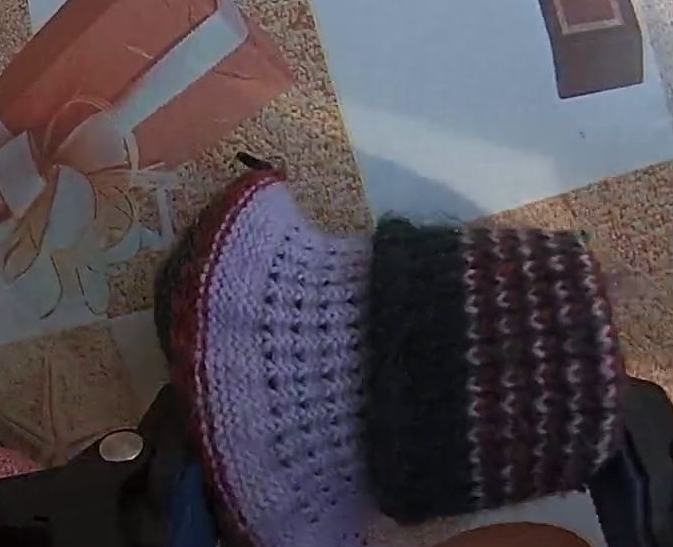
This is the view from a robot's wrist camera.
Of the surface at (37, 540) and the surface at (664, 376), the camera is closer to the surface at (37, 540).
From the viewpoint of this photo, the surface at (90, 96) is 13 cm away.
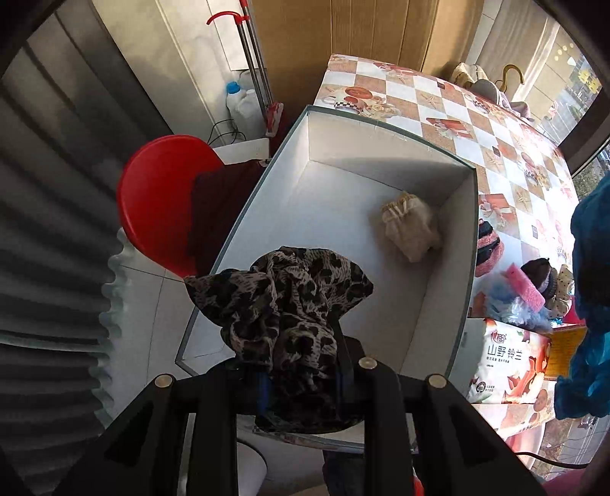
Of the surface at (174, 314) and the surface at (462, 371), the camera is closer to the surface at (462, 371).
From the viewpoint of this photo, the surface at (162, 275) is 89 cm away.
